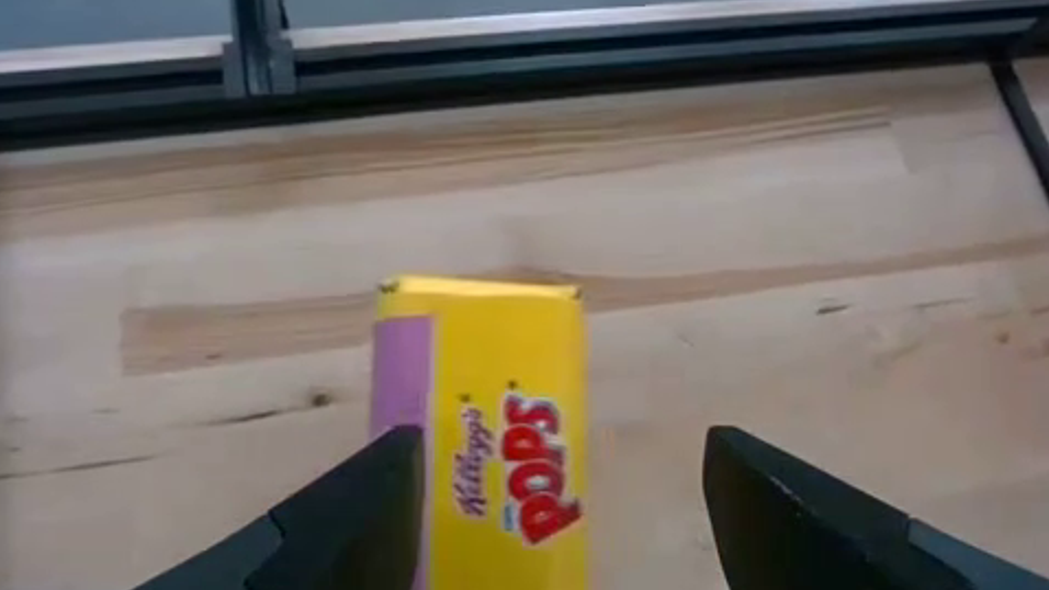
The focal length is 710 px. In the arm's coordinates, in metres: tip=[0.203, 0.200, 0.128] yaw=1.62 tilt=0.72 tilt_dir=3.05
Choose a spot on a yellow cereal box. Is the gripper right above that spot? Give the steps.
Yellow cereal box: pixel (477, 341)
Spot straight below the gripper: (556, 480)
Gap right in the image ≈ -0.014 m
Gap up in the image ≈ 0.025 m
Image right, in the arm's axes = (cos(yaw), sin(yaw)) = (cos(1.62), sin(1.62)) = (-0.049, 0.999)
Image up, in the arm's axes = (-sin(yaw), cos(yaw)) = (-0.999, -0.049)
Move = gap right * image right + gap up * image up = -0.014 * (-0.049, 0.999) + 0.025 * (-0.999, -0.049) = (-0.024, -0.015) m
Target = tip + move = (0.203, 0.200) + (-0.024, -0.015) = (0.179, 0.185) m
Distance to move = sqrt((-0.024)^2 + (-0.015)^2) = 0.028 m
Lined up (within 0.02 m)? 0.028 >= 0.02, so no
